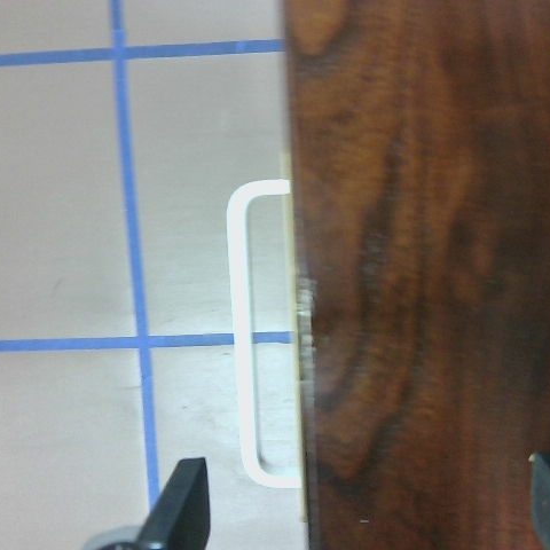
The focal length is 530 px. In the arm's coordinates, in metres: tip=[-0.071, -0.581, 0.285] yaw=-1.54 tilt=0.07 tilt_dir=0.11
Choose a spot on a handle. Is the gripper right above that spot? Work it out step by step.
Handle: pixel (267, 474)
Going straight down, the gripper lands at: (355, 397)
Gap right in the image ≈ -0.070 m
Gap up in the image ≈ -0.124 m
Image right, in the arm's axes = (cos(yaw), sin(yaw)) = (cos(-1.54), sin(-1.54)) = (0.031, -1.000)
Image up, in the arm's axes = (-sin(yaw), cos(yaw)) = (1.000, 0.031)
Move = gap right · image right + gap up · image up = -0.070 · (0.031, -1.000) + (-0.124) · (1.000, 0.031) = (-0.126, 0.066) m
Target = tip + move = (-0.071, -0.581) + (-0.126, 0.066) = (-0.197, -0.515) m
Length of the move = √((-0.126)² + 0.066²) = 0.142 m
Lined up (within 0.02 m)? 0.142 ≥ 0.02, so no
